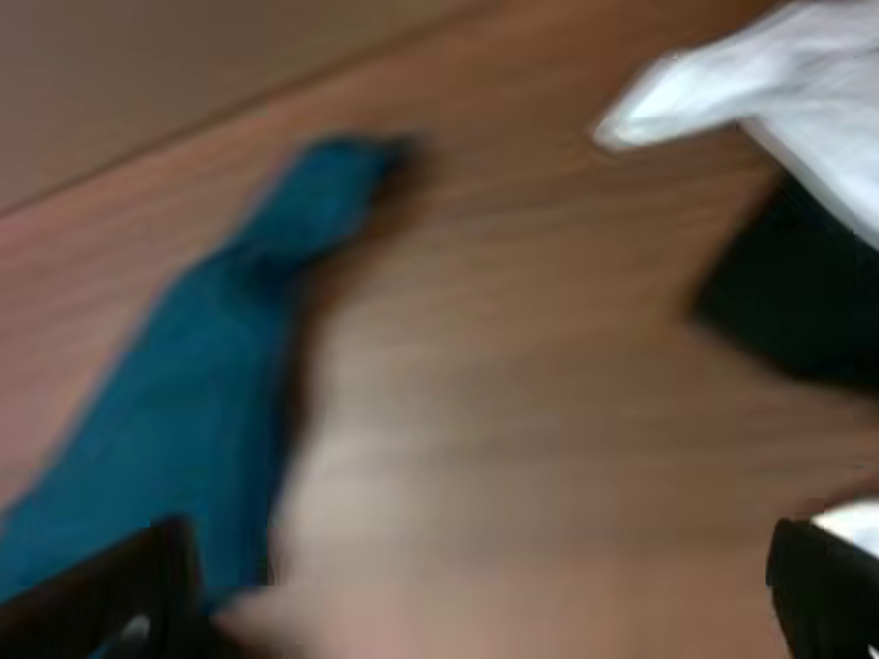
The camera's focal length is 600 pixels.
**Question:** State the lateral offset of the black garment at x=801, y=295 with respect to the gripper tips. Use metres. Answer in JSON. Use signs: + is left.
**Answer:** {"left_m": -0.124}

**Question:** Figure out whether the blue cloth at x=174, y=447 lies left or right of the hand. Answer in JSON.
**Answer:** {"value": "left"}

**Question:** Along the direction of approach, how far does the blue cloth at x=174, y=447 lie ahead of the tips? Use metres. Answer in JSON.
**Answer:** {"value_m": 0.209}

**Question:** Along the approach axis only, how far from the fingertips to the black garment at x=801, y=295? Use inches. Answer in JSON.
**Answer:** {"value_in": 6.1}

